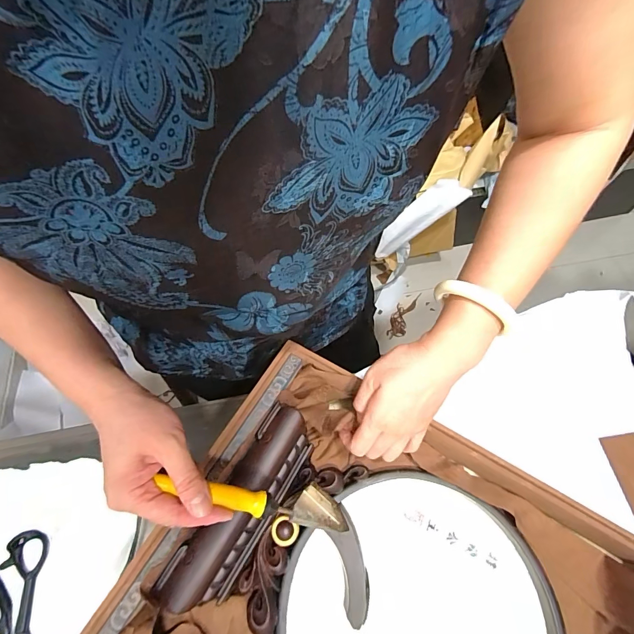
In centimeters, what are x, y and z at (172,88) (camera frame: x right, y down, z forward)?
(-5.3, -8.4, 13.2)

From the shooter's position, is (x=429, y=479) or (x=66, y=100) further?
(x=429, y=479)

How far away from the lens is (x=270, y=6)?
0.132 meters

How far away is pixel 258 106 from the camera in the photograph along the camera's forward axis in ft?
0.522

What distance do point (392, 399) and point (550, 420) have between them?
407 mm

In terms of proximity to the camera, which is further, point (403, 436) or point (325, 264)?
point (403, 436)

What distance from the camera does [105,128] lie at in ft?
0.444

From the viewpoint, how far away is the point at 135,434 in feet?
0.905

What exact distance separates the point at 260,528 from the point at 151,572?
106 mm

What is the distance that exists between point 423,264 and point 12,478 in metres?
1.541

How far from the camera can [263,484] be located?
38.8cm

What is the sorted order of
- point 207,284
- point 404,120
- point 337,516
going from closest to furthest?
point 404,120 < point 207,284 < point 337,516

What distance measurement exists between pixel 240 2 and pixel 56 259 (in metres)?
0.154

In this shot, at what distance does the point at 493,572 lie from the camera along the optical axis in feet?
1.293

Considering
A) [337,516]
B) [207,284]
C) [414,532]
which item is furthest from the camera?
[414,532]

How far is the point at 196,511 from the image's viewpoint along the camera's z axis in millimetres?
279

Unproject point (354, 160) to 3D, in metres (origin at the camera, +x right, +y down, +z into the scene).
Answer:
(0.020, -0.082, 0.188)

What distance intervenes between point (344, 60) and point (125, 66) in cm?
8.4

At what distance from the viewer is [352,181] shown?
199mm

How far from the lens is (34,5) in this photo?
10.8cm

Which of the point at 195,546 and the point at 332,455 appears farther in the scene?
the point at 332,455

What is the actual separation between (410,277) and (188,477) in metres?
1.458

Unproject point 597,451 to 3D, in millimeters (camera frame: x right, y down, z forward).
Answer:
(418, 200, 534)
